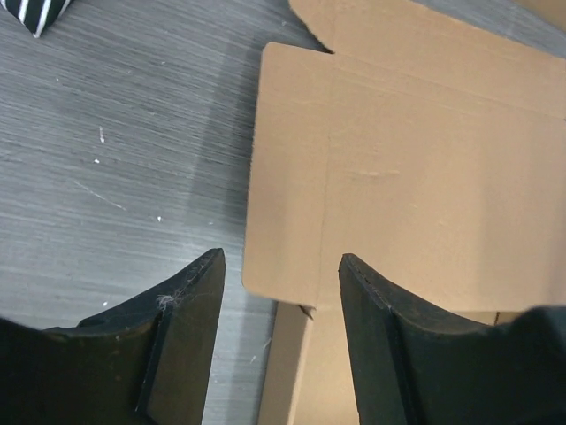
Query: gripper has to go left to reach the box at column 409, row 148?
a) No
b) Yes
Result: a)
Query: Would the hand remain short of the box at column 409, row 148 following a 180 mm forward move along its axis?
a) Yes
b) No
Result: b)
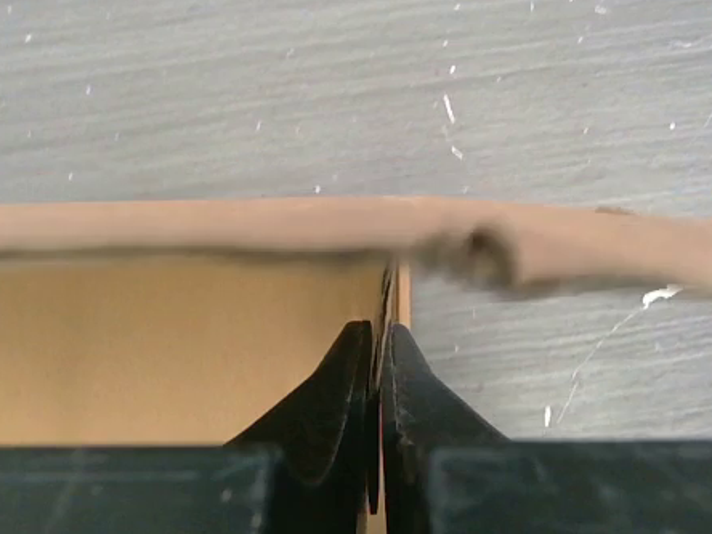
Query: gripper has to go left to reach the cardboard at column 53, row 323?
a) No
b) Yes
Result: b)
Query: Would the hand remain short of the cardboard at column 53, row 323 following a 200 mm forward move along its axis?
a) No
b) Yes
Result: a)
